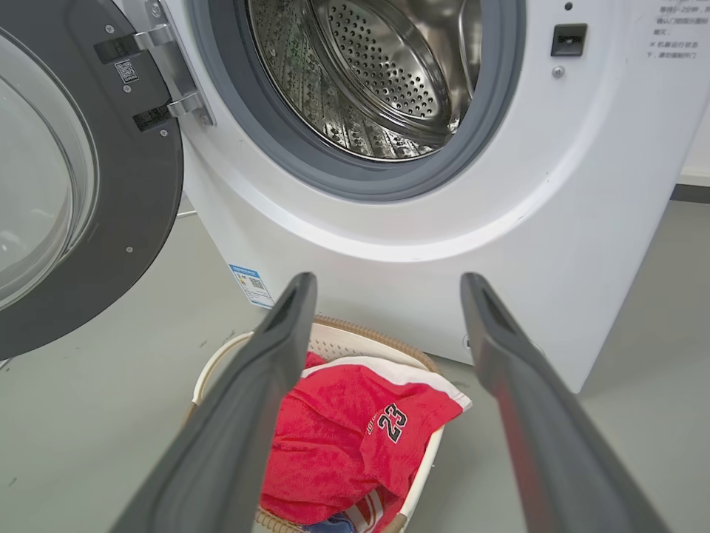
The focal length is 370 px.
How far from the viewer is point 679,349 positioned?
0.55 m

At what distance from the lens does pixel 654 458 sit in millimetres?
451

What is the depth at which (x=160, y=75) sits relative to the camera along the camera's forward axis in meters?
0.42

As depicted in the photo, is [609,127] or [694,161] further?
[694,161]

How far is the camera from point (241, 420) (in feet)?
0.23

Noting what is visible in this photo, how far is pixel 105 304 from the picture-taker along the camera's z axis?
1.604ft

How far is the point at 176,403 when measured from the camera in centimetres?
66.9

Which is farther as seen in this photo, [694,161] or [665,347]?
[694,161]

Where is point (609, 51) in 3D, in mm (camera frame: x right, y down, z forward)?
(180, -153, 240)

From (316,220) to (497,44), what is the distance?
1.022 ft

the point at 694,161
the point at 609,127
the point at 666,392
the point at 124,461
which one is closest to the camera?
the point at 609,127

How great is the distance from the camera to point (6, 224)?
15.15 inches

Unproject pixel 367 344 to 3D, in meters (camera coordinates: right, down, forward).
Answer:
(0.018, 0.110, 0.516)

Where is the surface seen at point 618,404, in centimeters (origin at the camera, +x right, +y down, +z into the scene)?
(39.1, 20.6, 51.0)

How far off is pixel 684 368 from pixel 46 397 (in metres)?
1.15

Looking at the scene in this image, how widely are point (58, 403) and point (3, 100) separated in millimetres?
622

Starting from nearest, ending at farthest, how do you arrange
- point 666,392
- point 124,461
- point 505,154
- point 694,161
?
1. point 505,154
2. point 666,392
3. point 124,461
4. point 694,161

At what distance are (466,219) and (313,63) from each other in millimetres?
515

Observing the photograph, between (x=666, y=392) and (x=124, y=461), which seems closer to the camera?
(x=666, y=392)

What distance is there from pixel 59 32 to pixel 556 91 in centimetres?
45.2

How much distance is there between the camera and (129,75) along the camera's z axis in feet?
1.31

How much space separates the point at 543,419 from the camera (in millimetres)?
68

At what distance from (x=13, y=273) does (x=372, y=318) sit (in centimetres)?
44.6
